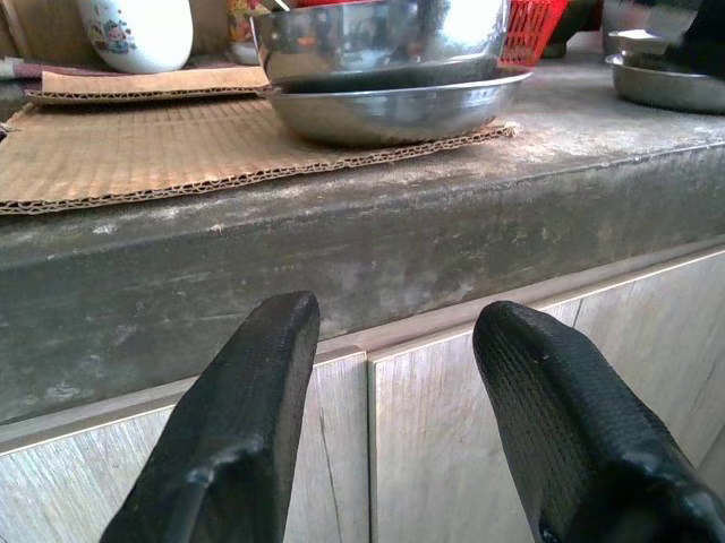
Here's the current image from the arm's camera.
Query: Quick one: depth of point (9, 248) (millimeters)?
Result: 168
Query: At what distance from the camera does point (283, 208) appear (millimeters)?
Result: 197
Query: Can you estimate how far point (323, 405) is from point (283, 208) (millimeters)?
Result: 121
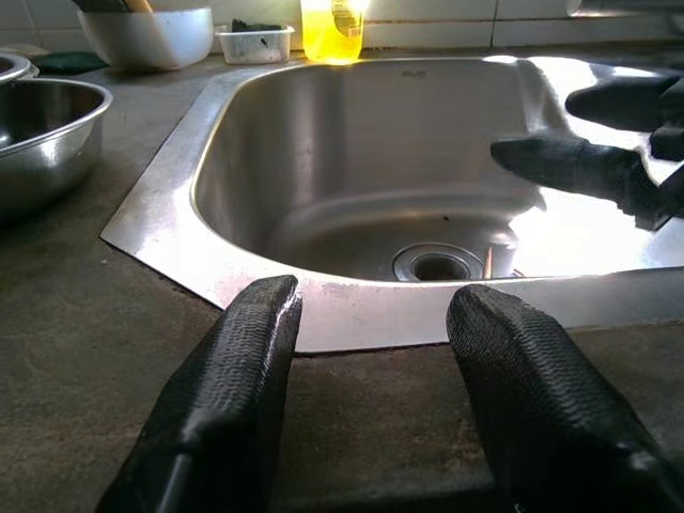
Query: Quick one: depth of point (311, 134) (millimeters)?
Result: 499
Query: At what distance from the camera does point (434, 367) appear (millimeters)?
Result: 101
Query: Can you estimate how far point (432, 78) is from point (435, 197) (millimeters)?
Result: 150
